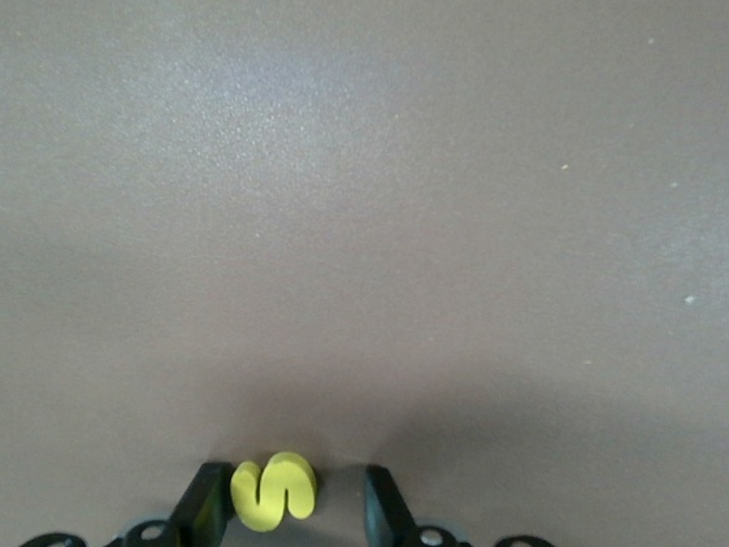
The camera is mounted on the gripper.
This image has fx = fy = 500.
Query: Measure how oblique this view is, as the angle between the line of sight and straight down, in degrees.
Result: 1 deg
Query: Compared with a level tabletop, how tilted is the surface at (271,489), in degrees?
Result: 3 deg
